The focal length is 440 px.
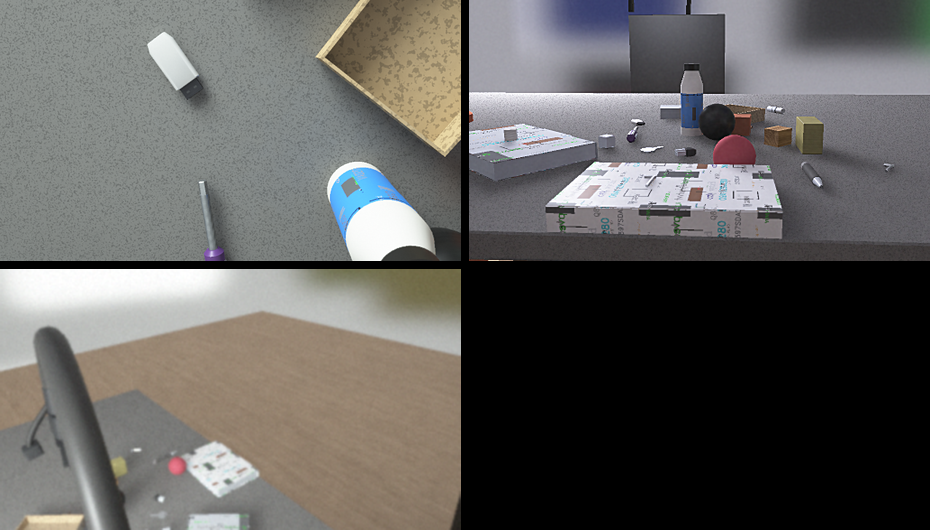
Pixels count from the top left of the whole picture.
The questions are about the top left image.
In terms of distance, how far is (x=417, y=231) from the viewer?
206 millimetres

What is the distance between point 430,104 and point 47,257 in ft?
1.014

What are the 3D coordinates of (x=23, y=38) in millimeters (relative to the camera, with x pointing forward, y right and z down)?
(316, -147, -65)

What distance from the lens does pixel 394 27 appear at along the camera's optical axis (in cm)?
28.9

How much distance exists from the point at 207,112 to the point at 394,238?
6.29 inches

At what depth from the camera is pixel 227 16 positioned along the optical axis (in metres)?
0.301

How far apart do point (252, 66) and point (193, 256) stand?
151mm

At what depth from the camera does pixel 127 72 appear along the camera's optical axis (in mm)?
314

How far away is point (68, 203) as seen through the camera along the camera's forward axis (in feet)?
1.105

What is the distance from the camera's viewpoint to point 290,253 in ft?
1.079

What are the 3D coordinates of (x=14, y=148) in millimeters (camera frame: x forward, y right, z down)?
(332, -162, 13)

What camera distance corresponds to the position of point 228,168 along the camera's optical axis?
12.62 inches

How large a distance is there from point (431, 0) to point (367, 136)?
0.319ft

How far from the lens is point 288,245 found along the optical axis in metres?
0.328
